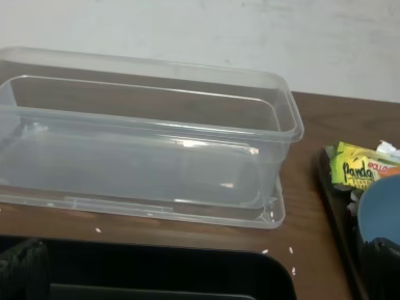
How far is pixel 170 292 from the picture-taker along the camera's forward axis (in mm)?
264

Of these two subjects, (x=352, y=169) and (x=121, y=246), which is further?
(x=352, y=169)

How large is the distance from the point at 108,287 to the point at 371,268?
218 mm

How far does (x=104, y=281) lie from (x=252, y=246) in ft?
0.431

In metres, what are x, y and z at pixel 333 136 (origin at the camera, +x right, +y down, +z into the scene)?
(0.197, -0.020, 0.493)

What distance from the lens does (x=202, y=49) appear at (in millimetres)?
577

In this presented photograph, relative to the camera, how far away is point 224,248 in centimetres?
30.7

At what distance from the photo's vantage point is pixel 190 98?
389 mm

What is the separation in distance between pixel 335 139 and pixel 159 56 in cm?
32.2

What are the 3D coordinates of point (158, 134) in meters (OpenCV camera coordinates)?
(-0.035, -0.013, 0.283)

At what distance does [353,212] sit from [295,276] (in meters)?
0.093

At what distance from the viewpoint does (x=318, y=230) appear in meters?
0.335

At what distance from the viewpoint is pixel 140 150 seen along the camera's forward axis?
300 mm

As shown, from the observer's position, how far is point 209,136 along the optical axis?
28.2 centimetres

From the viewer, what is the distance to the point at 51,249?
24.5 centimetres

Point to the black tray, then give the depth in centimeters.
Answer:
(130, 260), 24.8 centimeters

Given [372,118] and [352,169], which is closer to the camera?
[352,169]

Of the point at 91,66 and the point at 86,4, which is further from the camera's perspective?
the point at 86,4
